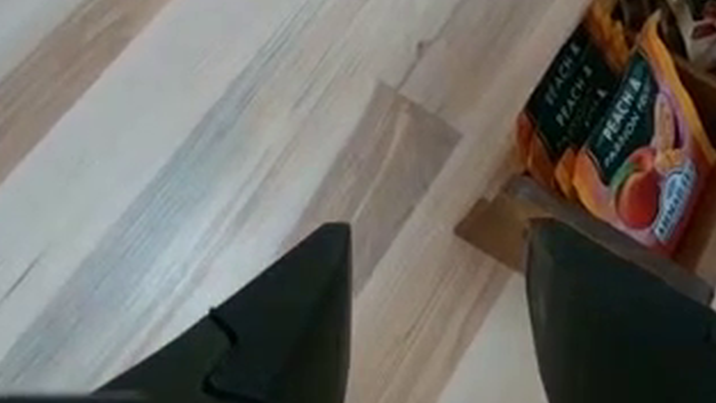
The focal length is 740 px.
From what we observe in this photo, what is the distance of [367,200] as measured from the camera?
0.932ft

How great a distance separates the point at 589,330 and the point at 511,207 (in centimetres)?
14.6

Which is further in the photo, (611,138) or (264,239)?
(264,239)

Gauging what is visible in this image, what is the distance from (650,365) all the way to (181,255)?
0.737ft

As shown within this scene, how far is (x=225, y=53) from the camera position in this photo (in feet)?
0.972

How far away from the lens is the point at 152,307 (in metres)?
0.268

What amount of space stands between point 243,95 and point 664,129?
0.513ft

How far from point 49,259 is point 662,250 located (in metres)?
0.215

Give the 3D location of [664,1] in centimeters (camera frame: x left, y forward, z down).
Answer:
(-10.6, 24.7, -6.9)

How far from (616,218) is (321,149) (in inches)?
4.47

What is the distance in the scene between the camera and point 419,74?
29.9cm

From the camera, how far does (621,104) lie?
8.72 inches

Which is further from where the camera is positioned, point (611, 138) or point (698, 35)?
point (698, 35)

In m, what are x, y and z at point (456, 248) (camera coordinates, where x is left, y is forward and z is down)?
(-0.037, 0.281, 0.017)

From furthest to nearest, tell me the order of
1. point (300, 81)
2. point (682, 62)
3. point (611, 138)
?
point (300, 81), point (682, 62), point (611, 138)

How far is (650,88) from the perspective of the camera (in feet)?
0.766

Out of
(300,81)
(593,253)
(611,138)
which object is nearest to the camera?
(593,253)

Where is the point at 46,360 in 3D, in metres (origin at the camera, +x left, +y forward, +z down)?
(0.106, 0.262, 0.054)

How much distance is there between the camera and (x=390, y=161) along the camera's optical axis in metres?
0.288

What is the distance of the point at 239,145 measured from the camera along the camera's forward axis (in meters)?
0.286

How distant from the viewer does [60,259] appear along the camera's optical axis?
0.271 meters

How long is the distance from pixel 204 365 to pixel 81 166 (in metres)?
0.234

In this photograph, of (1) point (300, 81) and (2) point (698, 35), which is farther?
(1) point (300, 81)
